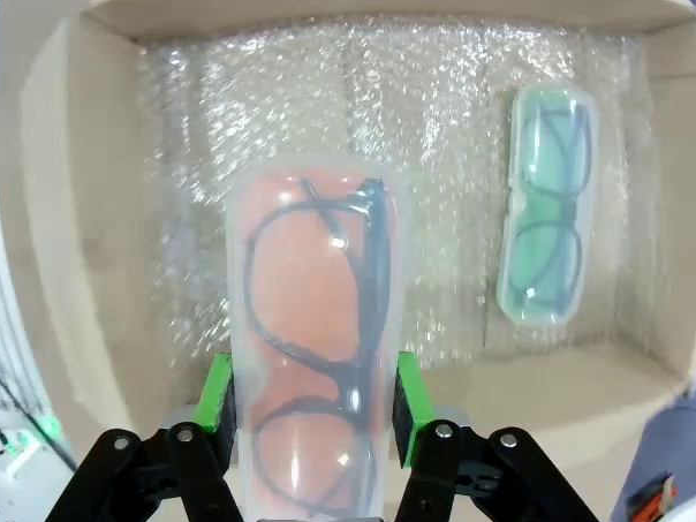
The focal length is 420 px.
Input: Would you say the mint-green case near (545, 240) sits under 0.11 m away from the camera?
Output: no
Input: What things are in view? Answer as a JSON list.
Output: ["cardboard box", "bubble wrap", "pink glasses case", "green glasses case", "glasses", "gripper"]
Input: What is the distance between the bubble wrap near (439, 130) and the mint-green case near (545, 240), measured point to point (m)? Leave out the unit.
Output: 0.098
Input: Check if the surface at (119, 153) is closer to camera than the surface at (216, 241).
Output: yes
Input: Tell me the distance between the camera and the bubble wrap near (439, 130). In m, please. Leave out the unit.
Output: 0.255
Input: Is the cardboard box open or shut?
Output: The cardboard box is open.
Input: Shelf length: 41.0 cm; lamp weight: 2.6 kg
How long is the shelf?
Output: 41.0 cm
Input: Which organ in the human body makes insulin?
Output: The pancreas
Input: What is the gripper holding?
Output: It is holding a clear case with a pink lining and dark-framed glasses inside.
